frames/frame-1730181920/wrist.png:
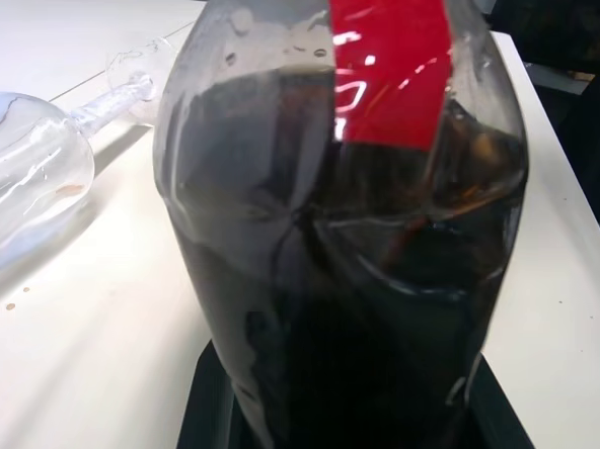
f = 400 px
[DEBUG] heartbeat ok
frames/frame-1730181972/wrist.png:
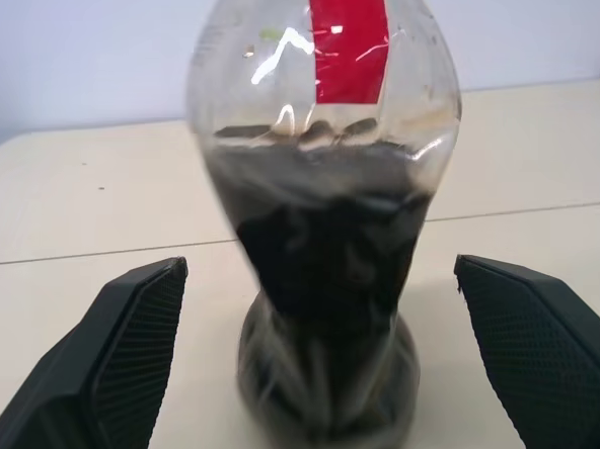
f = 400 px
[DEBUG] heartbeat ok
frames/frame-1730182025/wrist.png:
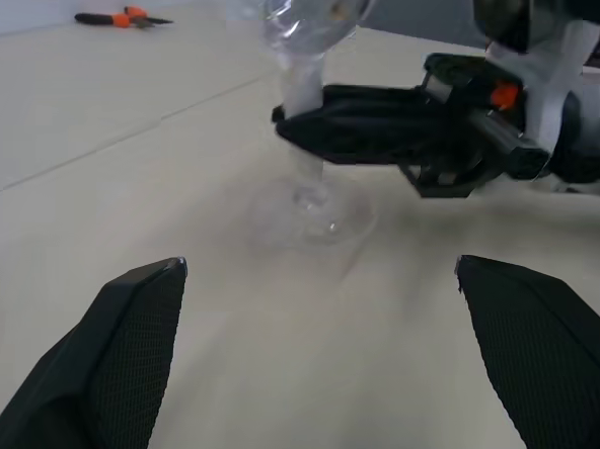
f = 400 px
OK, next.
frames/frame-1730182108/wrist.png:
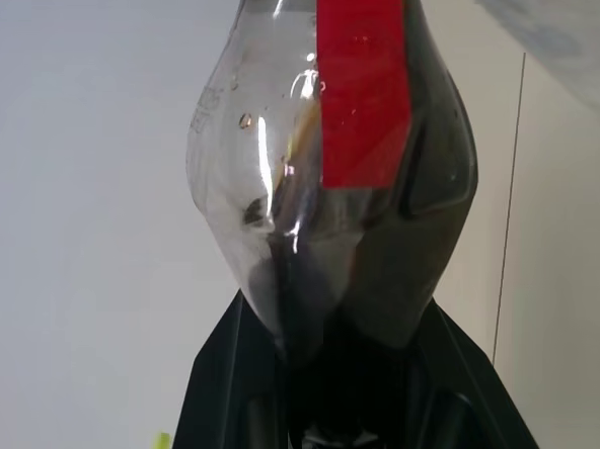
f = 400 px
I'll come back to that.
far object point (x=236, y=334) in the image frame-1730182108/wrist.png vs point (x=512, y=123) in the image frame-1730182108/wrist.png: point (x=512, y=123) in the image frame-1730182108/wrist.png
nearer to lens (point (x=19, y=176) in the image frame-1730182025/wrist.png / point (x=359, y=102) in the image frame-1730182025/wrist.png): point (x=359, y=102) in the image frame-1730182025/wrist.png
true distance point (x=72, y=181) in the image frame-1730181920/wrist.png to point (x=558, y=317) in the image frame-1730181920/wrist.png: 9.6 in
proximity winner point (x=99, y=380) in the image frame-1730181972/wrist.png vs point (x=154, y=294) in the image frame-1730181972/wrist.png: point (x=99, y=380) in the image frame-1730181972/wrist.png
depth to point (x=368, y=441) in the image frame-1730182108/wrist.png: 2.7 in
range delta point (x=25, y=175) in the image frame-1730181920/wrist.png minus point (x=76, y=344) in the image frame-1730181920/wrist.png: 1.1 in
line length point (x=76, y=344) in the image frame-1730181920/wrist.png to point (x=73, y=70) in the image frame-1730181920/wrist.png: 12.5 in
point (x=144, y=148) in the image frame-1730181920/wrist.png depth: 10.2 in
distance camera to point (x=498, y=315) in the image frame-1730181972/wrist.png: 3.3 in
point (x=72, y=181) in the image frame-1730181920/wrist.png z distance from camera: 7.9 in
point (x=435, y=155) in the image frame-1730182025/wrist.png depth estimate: 7.3 in
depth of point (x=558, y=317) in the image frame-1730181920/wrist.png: 7.2 in
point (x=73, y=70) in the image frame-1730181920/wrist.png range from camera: 14.6 in
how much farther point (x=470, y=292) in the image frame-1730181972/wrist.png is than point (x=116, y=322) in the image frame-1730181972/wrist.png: 1.2 in
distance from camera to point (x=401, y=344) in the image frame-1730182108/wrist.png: 2.7 in
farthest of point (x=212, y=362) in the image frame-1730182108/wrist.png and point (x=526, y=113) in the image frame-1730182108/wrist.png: point (x=526, y=113) in the image frame-1730182108/wrist.png
